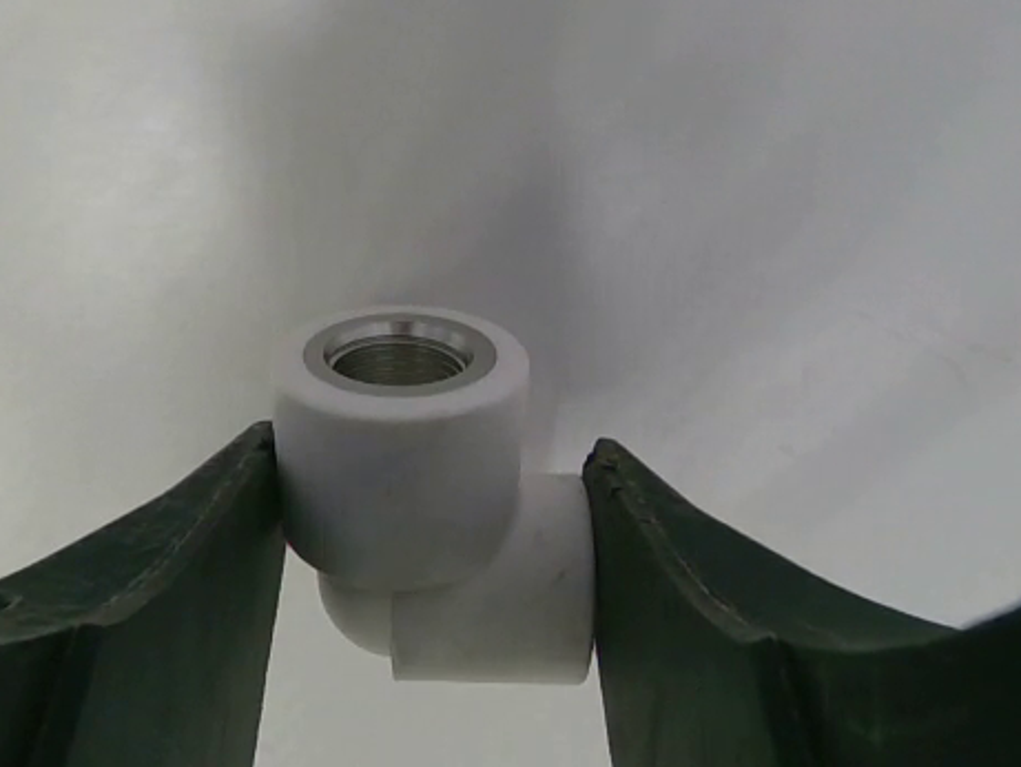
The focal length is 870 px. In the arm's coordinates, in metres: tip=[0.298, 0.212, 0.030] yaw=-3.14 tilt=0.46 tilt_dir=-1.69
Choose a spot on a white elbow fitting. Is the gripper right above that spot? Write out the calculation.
White elbow fitting: at (455, 557)
Going straight down, the gripper lands at: (434, 449)
Error right in the image: about 0.001 m
Error up in the image: about 0.001 m
Image right, in the arm's axes = (cos(yaw), sin(yaw)) = (cos(-3.14), sin(-3.14)) = (-1.000, -0.002)
Image up, in the arm's axes = (-sin(yaw), cos(yaw)) = (0.002, -1.000)
Move = error right * image right + error up * image up = 0.001 * (-1.000, -0.002) + 0.001 * (0.002, -1.000) = (-0.001, -0.001) m
Target = tip + move = (0.298, 0.212) + (-0.001, -0.001) = (0.297, 0.211) m
Length of the move = sqrt((-0.001)^2 + (-0.001)^2) = 0.001 m
Lined up (within 0.02 m)? 0.001 < 0.02, so yes
